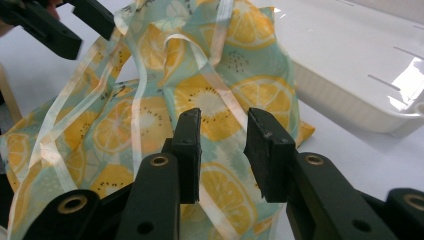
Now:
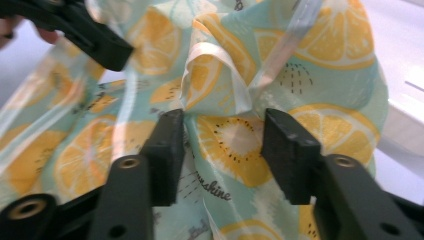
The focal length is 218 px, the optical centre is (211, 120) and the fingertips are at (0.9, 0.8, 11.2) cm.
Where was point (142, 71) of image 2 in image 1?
[150, 68]
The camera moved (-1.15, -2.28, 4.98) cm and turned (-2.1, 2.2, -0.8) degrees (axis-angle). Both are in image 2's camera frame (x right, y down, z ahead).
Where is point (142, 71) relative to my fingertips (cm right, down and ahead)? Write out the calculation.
Same point in image 1: (150, 68)
Lens distortion: small
Corrected for the turn = (150, 68) rotated by (2.1, -2.2, 0.8) degrees = (141, 58)
Shift in y = 58 − 71 = -13 px
Pixels from centre = 58 − 120 = -62 px
Depth = (focal length × move down − pixels from centre × move ahead) / shift = (218 × (-2.28) − (-62) × 4.98) / (-13) = (-497.04 − (-308.76)) / (-13) = -188.28 / (-13) = 14.5 cm
Right of the camera = (x − centre x) × depth / focal length = (142 − 211) × 14.5 / 218 = -4.6 cm
Down from the camera = (y − centre y) × depth / focal length = (71 − 120) × 14.5 / 218 = -3.3 cm
From the fingertips = (right, down, depth) − fingertips = (-4.6, -3.3, 14.5) − (0.9, 0.8, 11.2) = (-5.5, -4.1, 3.3) cm
If I closed now, would that point be between the fingertips? no
